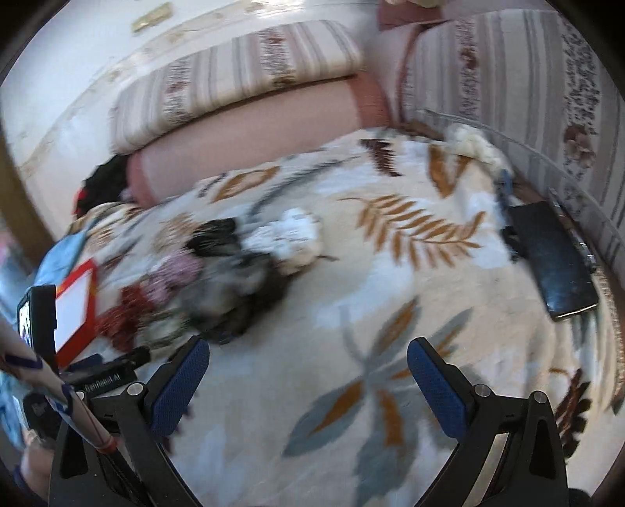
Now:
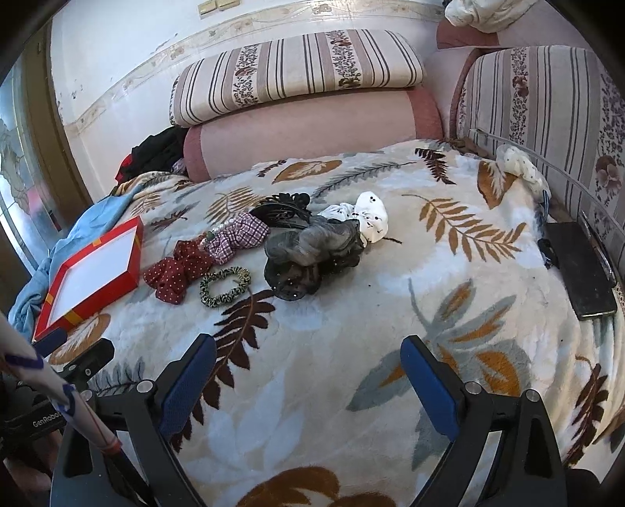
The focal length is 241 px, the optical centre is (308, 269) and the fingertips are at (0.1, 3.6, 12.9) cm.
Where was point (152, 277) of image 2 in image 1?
[105, 328]
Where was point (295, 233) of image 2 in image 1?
[207, 281]
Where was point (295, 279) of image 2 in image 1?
[221, 323]
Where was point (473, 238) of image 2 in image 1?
[421, 241]
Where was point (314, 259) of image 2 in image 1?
[230, 305]
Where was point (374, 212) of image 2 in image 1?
[301, 232]
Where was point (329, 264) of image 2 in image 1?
[255, 301]
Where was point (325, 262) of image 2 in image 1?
[251, 300]
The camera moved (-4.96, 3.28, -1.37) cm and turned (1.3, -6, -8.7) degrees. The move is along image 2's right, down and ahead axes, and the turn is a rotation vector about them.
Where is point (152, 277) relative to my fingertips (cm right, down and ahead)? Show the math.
Same point in image 1: (105, 328)
Lens distortion: too large to triangulate
Estimated depth ≈ 25.4 cm
Right of the camera ≈ -19.4 cm
Down from the camera ≈ 1.0 cm
Offset = (right, down, depth) - fingertips = (-19.4, 1.0, 25.4) - (0.1, 3.6, 12.9) = (-19.5, -2.6, 12.5) cm
Between the fingers? no
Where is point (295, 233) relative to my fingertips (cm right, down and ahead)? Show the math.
Same point in image 1: (207, 281)
Lens distortion: too large to triangulate
Estimated depth ≈ 19.1 cm
Right of the camera = (x - centre x) × depth / focal length = (295 - 308) × 19.1 / 241 = -1.0 cm
Down from the camera = (y - centre y) × depth / focal length = (233 - 269) × 19.1 / 241 = -2.9 cm
Offset = (right, down, depth) - fingertips = (-1.0, -2.9, 19.1) - (0.1, 3.6, 12.9) = (-1.1, -6.5, 6.2) cm
Between the fingers? no
